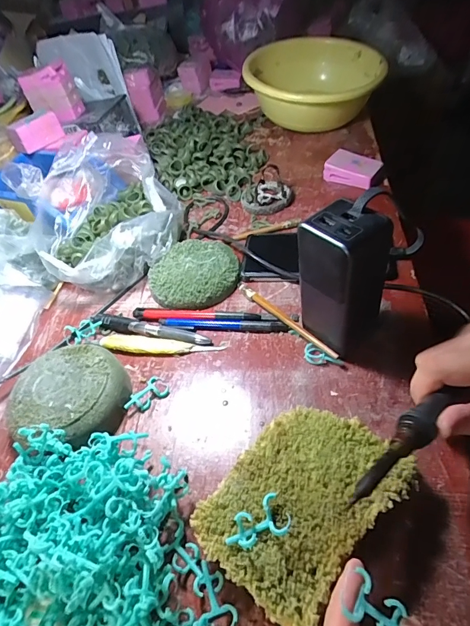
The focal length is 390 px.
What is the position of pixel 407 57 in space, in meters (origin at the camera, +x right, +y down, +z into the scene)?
(0.422, -0.627, 0.955)

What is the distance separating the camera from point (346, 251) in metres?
0.27

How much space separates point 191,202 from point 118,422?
0.35 m

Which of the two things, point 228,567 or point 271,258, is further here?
point 271,258

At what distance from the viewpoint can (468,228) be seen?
0.87m

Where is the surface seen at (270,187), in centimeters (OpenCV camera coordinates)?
(5.2, -18.3, 56.6)

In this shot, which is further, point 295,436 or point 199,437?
point 199,437

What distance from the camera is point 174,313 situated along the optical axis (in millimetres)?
423

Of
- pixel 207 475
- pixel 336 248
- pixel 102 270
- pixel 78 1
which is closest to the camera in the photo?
pixel 336 248

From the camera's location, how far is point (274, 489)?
0.26 meters

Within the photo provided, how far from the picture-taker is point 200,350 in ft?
1.29

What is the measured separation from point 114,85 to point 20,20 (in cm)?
52.8

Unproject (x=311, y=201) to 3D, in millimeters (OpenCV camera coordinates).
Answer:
(104, -152, 534)

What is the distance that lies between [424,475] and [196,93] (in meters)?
0.92

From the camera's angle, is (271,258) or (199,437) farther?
(271,258)

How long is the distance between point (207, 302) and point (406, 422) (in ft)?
0.79

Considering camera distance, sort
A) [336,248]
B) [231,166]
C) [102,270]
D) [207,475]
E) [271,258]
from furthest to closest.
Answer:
[231,166], [271,258], [102,270], [207,475], [336,248]

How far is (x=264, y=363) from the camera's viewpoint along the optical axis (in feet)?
1.22

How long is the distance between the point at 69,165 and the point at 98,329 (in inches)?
8.51

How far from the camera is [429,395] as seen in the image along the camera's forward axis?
0.27m

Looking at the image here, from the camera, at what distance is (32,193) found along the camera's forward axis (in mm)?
489

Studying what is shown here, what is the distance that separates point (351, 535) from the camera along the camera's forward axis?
0.762ft

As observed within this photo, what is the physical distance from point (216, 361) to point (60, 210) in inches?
12.27
